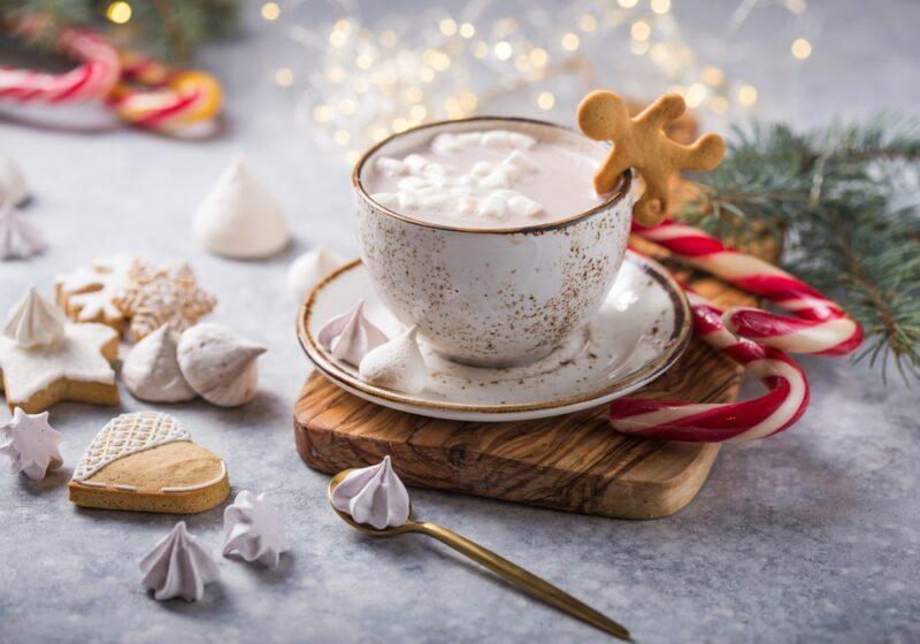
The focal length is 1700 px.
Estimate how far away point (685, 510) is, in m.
0.632
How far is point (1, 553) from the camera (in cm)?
60.5
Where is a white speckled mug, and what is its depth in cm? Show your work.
Position in the image: (492, 265)
Edge pixels: (361, 251), (616, 271)
Apparent span = √((616 − 361)² + (271 − 251)²) = 256 px
True span ≈ 9.5 cm
Depth = focal length × true span / apparent span = 1700 × 9.5 / 256 = 63.1 cm
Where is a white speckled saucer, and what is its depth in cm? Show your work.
Position in the image: (533, 386)
Edge pixels: (312, 359), (684, 345)
Apparent span = √((684 − 312)² + (359 − 345)²) = 372 px
True span ≈ 14.6 cm
Depth = focal length × true span / apparent span = 1700 × 14.6 / 372 = 66.7 cm
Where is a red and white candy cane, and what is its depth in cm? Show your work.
Position in the image: (766, 284)
Edge pixels: (633, 224), (851, 351)
Apparent span = √((851 − 633)² + (351 − 224)²) = 252 px
True span ≈ 10.5 cm
Depth = focal length × true span / apparent span = 1700 × 10.5 / 252 = 70.8 cm
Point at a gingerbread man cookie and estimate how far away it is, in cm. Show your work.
Position in the image: (644, 147)
Edge pixels: (581, 104), (711, 169)
Apparent span = √((711 − 581)² + (169 − 104)²) = 145 px
True span ≈ 5.5 cm
Depth = focal length × true span / apparent span = 1700 × 5.5 / 145 = 64.5 cm
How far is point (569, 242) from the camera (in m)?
0.619
